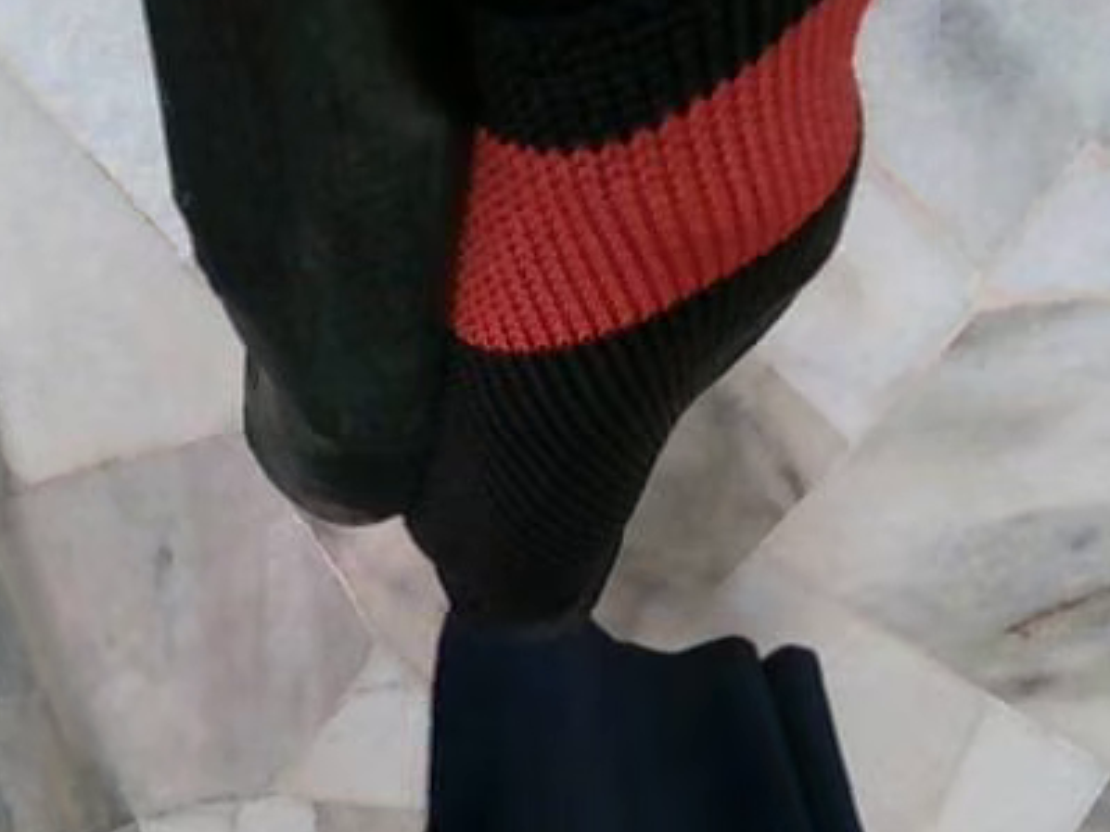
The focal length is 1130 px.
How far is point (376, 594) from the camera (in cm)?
81.0
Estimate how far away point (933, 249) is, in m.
0.657
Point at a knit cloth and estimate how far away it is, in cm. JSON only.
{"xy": [669, 134], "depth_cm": 5.8}
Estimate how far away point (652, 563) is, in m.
0.773
